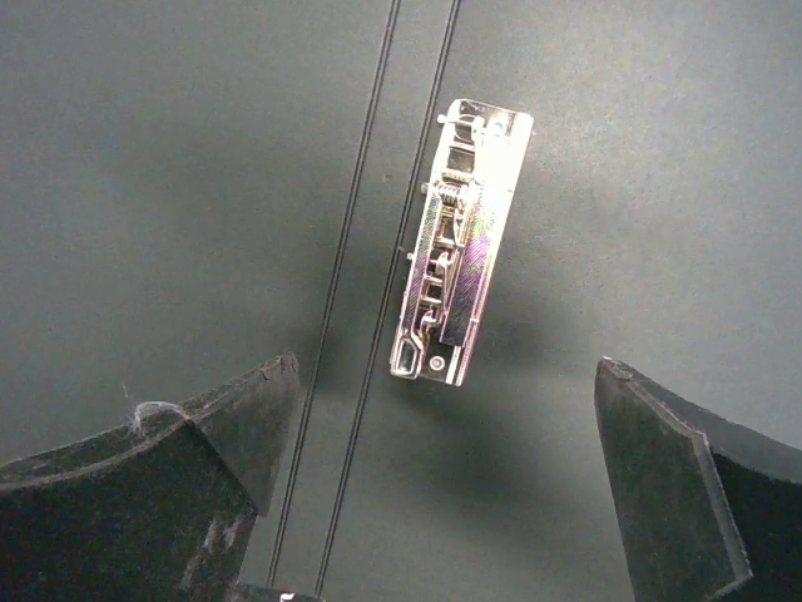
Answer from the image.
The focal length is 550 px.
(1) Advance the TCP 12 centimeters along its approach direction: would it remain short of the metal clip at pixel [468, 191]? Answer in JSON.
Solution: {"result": false}
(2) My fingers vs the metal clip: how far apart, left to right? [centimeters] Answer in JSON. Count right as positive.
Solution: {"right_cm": 0.8}
